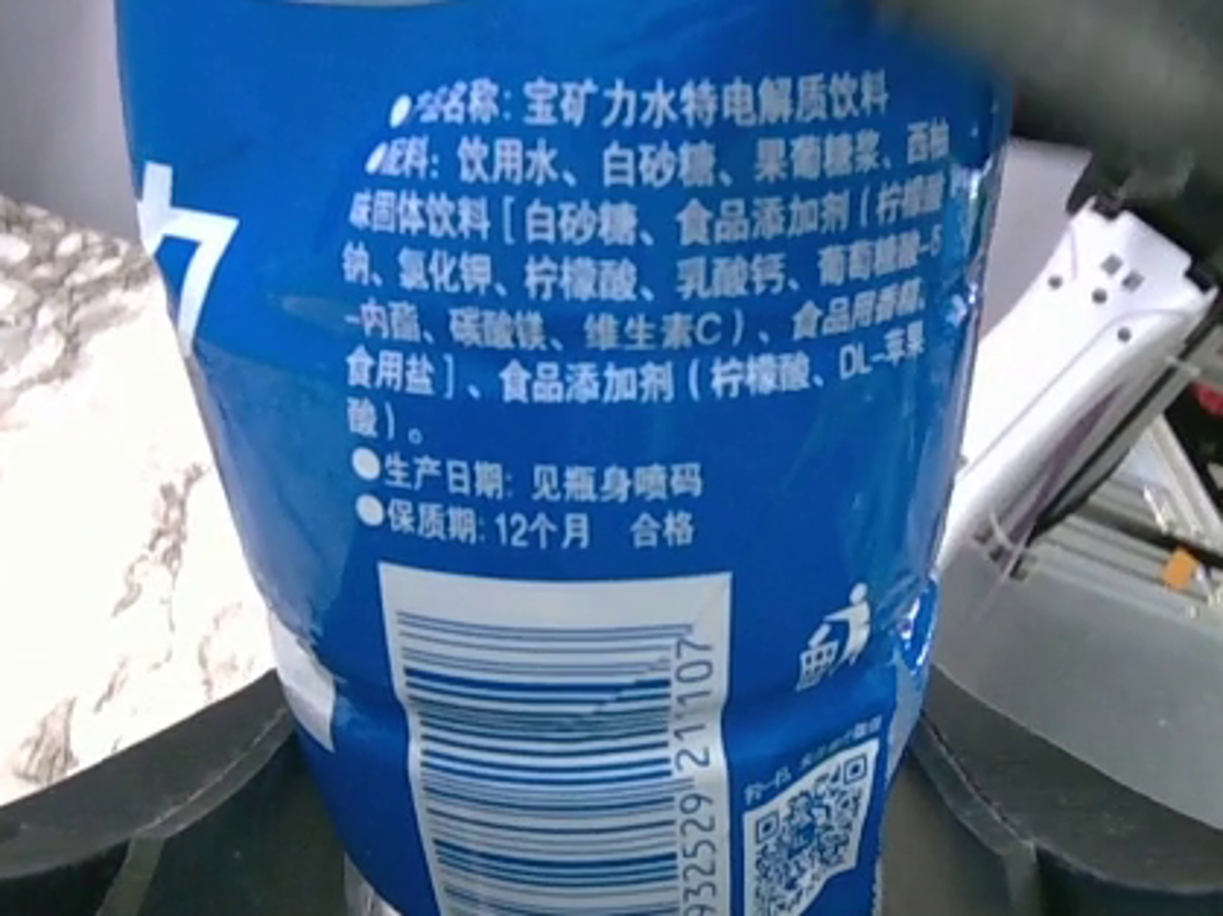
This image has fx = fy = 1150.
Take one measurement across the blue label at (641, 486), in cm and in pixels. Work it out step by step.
True span ≈ 5.0 cm
Edge pixels: (228, 489), (946, 485)
Span in pixels = √((946 − 228)² + (489 − 485)²) = 718 px
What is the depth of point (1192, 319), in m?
0.441
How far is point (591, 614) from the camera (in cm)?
7.3
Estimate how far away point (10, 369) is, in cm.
53.5
